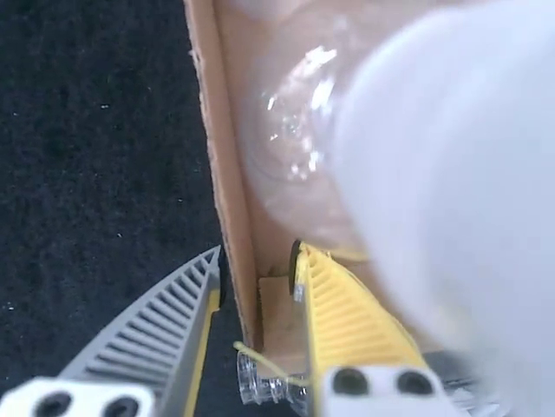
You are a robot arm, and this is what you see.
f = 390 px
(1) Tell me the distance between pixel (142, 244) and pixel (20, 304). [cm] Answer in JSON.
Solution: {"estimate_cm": 5.5}
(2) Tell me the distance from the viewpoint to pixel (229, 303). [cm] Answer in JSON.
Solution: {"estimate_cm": 16.0}
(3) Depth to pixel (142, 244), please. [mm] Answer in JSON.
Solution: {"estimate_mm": 156}
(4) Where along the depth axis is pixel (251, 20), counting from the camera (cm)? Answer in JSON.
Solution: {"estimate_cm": 14.4}
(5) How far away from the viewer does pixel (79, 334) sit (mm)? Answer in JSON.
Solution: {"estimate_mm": 161}
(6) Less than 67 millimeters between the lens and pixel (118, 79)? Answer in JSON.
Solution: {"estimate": false}
